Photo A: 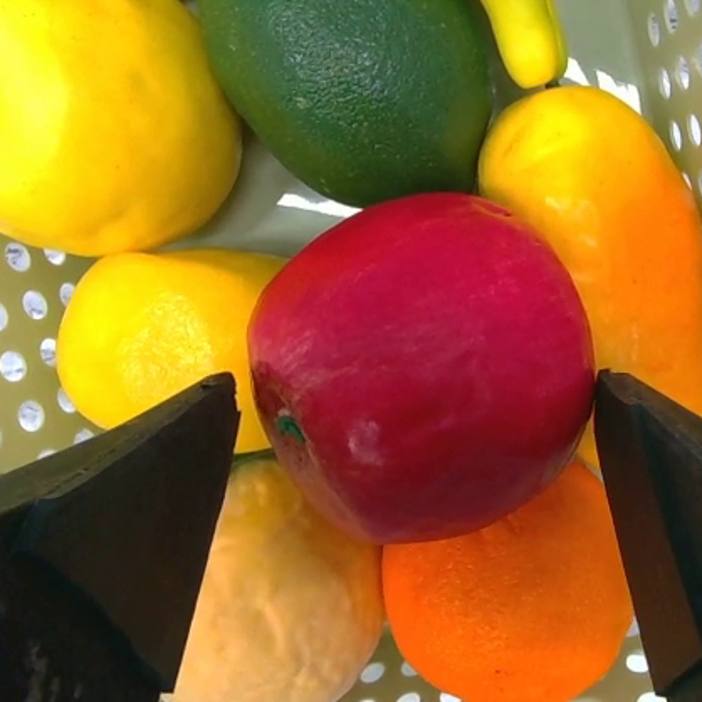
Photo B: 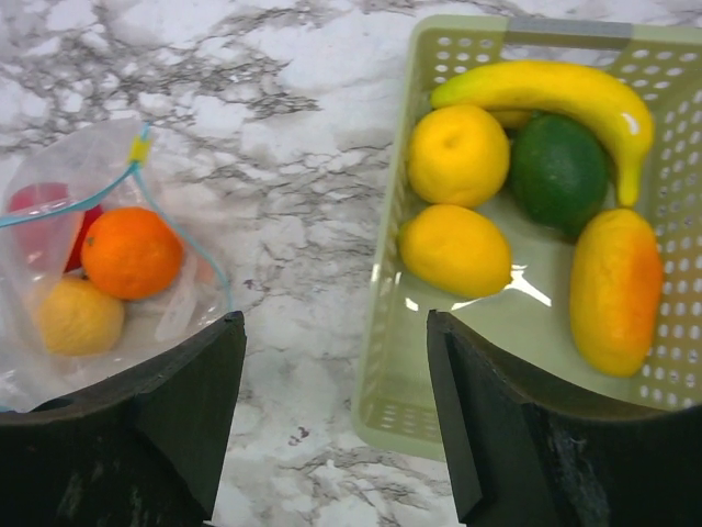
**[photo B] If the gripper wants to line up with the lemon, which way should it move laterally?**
left

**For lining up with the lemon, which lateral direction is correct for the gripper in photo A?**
left

